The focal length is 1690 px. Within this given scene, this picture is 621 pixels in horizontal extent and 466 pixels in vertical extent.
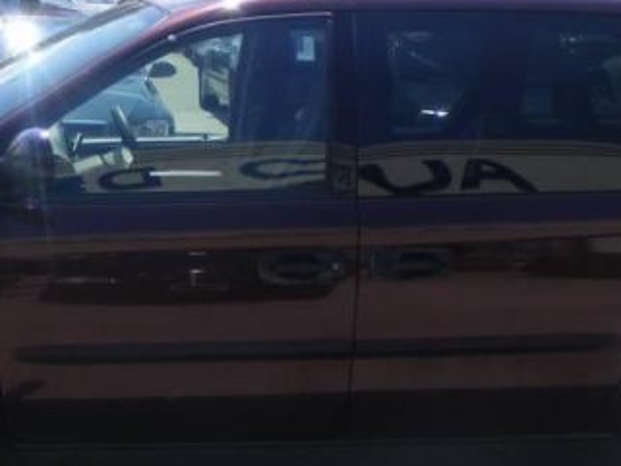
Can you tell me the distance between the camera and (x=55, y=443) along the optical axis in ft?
18.6

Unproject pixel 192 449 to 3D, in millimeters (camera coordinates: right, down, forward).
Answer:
(-405, 744, 5822)

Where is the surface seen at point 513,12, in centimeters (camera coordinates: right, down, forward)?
(72, -78, 598)

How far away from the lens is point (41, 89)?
18.8 feet

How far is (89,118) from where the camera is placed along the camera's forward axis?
568 cm

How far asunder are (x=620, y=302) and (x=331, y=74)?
1280 millimetres

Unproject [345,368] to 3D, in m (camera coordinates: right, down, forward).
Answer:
(0.12, 0.46, 5.73)

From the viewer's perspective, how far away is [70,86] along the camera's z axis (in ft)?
18.6

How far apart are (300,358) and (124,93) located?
1072 mm

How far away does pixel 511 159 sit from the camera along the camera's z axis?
5.83 meters

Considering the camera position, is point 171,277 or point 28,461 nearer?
point 171,277

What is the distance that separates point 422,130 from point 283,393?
3.33ft

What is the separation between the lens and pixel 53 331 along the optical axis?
5522 mm

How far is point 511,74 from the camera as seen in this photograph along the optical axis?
5886 mm

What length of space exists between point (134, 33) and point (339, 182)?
0.89m

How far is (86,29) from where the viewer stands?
251 inches

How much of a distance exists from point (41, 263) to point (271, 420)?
96 cm

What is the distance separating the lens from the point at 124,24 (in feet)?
19.9

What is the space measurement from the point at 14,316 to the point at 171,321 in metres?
0.51
